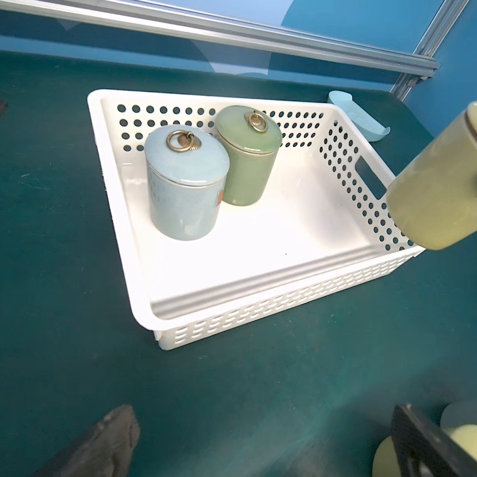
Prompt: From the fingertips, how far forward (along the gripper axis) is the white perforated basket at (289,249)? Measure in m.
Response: About 0.242 meters, forward only.

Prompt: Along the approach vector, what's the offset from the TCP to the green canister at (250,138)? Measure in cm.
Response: 24.7 centimeters forward.

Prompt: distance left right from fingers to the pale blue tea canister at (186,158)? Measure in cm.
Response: My estimate is 7.0 centimeters left.

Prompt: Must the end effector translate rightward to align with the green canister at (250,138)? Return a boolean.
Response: False

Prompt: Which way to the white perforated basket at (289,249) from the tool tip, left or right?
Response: Should be right.

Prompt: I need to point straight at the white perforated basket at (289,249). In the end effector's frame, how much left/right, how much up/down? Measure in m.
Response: Move 0.031 meters right and 0.056 meters down.

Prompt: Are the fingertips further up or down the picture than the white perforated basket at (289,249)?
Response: In the picture, the fingertips appear further down.

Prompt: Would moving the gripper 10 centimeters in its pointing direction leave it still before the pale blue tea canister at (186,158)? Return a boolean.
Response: True

